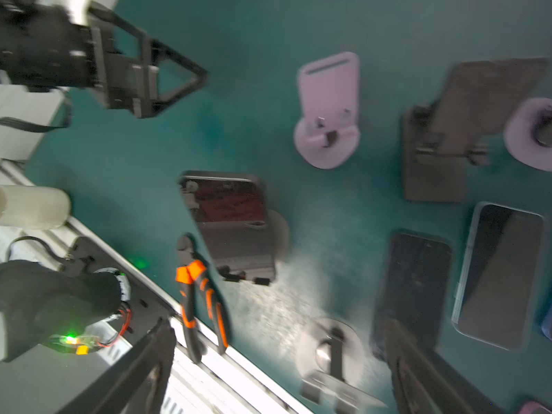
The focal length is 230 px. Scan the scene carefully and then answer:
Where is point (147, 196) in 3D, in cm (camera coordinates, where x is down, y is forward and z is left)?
(-1.6, 37.2, 20.5)

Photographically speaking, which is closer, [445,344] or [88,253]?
[445,344]

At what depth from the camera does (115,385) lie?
0.07 m

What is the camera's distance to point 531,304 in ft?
0.86

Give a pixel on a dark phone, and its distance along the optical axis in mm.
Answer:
(229,223), 209 mm

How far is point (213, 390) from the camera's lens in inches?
12.74

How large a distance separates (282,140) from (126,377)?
0.30 meters

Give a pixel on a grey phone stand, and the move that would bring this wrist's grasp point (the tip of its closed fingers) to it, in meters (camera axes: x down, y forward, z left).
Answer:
[279, 233], offset (-0.014, 0.229, -0.007)

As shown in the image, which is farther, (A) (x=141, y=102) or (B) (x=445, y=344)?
(B) (x=445, y=344)

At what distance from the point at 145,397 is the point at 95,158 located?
0.44 meters

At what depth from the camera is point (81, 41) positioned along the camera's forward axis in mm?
196

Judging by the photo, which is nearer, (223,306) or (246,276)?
(246,276)

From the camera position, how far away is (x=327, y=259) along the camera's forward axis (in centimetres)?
31.1

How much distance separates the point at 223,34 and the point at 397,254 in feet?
1.34

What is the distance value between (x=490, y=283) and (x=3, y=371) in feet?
2.39

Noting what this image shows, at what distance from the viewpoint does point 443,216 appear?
0.29m

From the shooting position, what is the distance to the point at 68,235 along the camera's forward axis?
1.289ft

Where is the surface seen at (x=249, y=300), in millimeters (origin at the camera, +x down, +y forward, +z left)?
(121, 326, 36)

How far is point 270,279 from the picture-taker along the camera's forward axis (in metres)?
0.27
